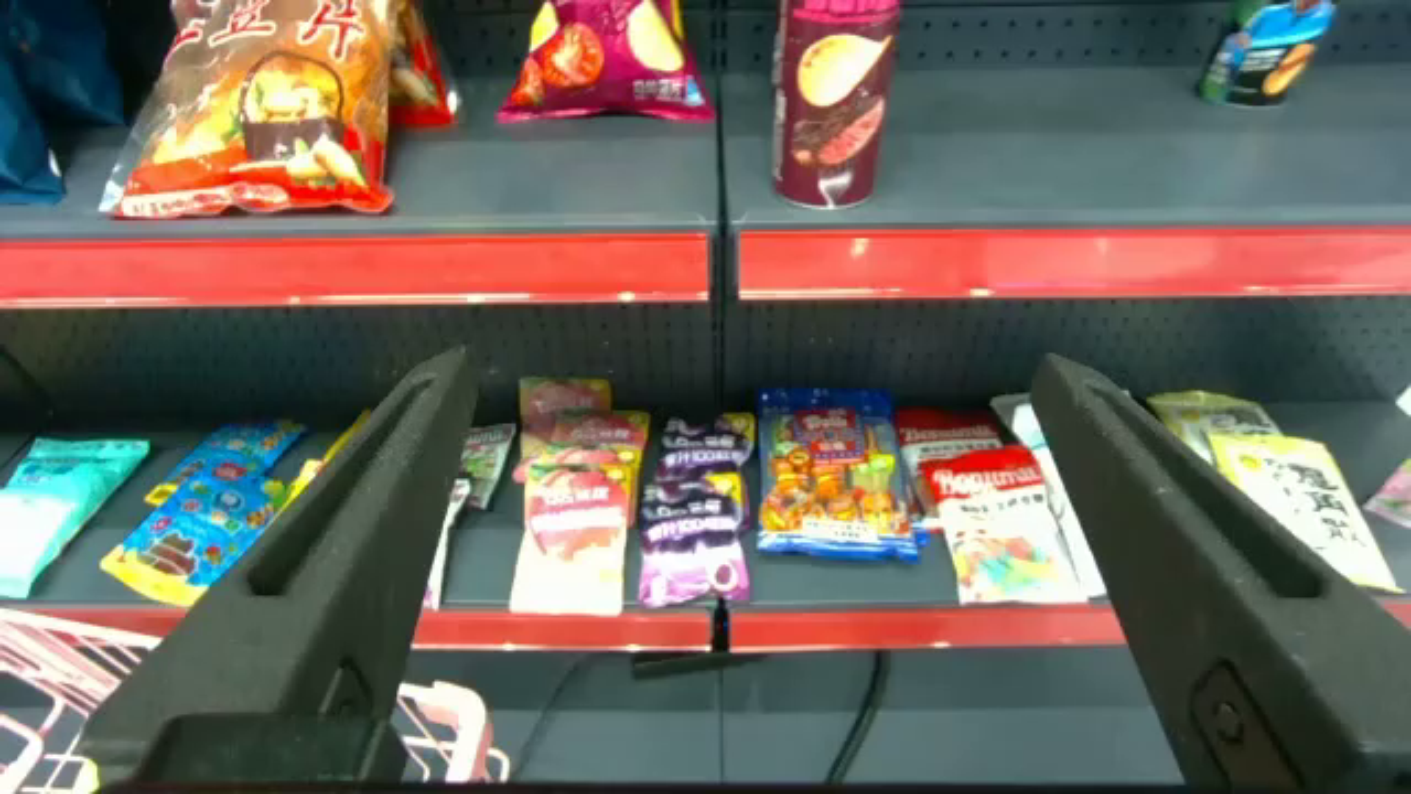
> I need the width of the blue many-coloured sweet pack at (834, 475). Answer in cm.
About 14.8cm.
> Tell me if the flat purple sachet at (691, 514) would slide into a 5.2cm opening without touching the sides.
No
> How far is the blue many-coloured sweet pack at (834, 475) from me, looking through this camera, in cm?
It's about 77.3cm away.
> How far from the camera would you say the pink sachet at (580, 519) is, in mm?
734mm from the camera.
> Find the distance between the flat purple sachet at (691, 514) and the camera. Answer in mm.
Depth: 757mm.
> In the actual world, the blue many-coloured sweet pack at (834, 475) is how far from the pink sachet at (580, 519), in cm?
Close to 27.2cm.
